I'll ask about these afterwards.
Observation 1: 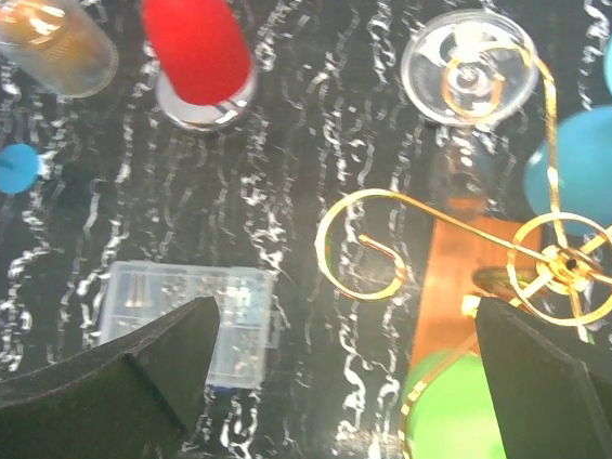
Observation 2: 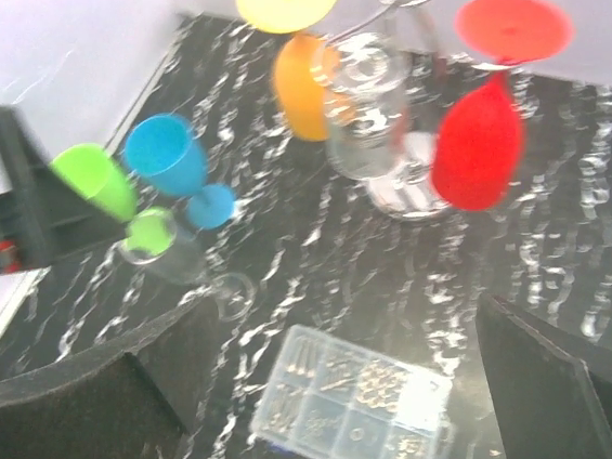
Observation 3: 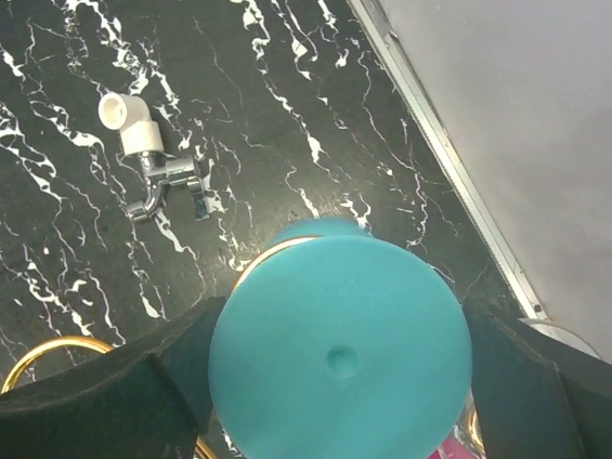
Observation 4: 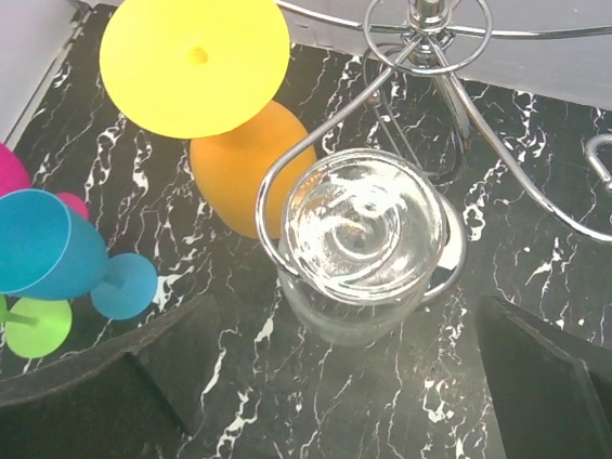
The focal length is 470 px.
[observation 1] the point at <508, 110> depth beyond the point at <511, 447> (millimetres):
125
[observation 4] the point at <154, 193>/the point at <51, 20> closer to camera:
point at <154, 193>
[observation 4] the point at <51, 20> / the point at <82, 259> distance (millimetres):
476
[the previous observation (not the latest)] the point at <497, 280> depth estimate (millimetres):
499
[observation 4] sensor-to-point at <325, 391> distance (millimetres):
464
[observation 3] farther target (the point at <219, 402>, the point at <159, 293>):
point at <159, 293>
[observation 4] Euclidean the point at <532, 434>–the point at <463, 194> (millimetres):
441
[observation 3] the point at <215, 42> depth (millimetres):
520
